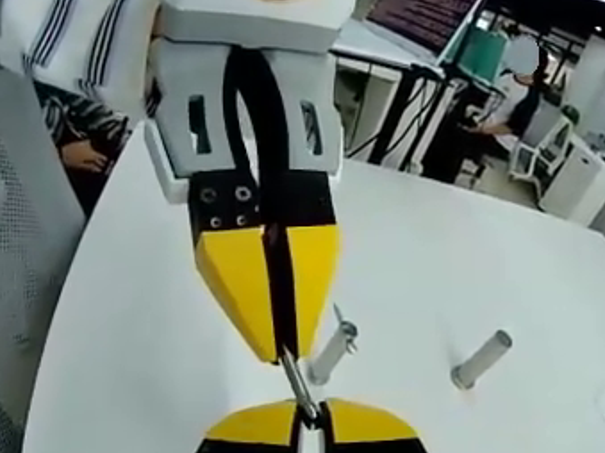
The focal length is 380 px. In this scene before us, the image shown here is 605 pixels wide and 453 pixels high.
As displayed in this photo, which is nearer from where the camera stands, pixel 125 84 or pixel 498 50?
pixel 125 84

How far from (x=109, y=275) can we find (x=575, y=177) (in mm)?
3501

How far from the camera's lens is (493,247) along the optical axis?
1.735 feet

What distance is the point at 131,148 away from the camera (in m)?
0.437

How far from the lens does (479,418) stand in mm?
277

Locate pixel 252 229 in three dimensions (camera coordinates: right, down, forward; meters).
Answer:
(-0.016, 0.001, 0.123)

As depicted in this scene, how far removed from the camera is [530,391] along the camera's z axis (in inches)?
12.48

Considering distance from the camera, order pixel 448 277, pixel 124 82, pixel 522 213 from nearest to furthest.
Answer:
1. pixel 124 82
2. pixel 448 277
3. pixel 522 213

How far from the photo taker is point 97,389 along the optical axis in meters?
0.206

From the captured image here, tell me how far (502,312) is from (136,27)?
18.02 inches

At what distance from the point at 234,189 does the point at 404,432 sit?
0.091 metres

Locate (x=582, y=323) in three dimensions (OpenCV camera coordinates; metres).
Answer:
(0.432, 0.146, 0.451)

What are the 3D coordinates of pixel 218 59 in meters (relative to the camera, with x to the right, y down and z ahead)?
(-0.033, -0.067, 0.139)

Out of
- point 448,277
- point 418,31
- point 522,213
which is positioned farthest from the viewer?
point 522,213

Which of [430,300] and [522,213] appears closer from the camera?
[430,300]

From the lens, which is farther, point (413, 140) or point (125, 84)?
point (413, 140)

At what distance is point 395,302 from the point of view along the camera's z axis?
1.199ft

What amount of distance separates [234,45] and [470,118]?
2478 mm

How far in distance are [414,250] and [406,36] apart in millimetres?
454

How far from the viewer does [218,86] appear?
137 millimetres

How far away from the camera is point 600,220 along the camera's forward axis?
9.190 feet

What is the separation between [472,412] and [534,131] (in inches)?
109.44

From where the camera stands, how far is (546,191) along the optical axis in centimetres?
293.4
